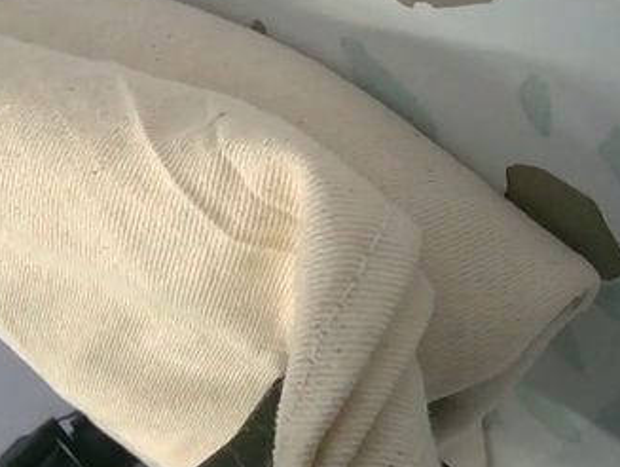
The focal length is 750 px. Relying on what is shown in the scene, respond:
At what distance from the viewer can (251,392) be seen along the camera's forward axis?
0.130 meters

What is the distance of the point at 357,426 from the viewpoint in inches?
3.40

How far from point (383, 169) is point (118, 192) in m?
0.041

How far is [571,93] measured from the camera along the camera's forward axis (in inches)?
3.52

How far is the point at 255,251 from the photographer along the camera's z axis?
11.2 centimetres

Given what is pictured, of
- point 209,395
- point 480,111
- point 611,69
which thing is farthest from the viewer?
point 209,395

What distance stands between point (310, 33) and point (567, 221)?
53mm

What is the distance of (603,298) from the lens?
4.17 inches

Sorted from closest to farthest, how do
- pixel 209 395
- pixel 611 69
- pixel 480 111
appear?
pixel 611 69, pixel 480 111, pixel 209 395

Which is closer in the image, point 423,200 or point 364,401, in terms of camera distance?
point 364,401

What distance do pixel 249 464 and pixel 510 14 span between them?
0.065 metres

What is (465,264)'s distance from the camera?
0.342 ft

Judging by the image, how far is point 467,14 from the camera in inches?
3.77

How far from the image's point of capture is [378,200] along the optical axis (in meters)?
0.100

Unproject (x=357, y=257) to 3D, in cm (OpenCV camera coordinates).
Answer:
(0.6, 0.3, 9.4)

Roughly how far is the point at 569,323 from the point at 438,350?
2.5cm

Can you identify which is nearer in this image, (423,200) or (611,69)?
(611,69)

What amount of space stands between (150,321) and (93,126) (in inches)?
1.46

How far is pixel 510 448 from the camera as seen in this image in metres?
0.159

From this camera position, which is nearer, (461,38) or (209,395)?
(461,38)

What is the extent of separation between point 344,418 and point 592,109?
4.7cm

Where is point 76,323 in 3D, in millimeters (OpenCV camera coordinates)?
(-45, 18, 146)

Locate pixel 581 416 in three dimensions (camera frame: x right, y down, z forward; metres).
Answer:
(0.048, 0.033, 0.129)
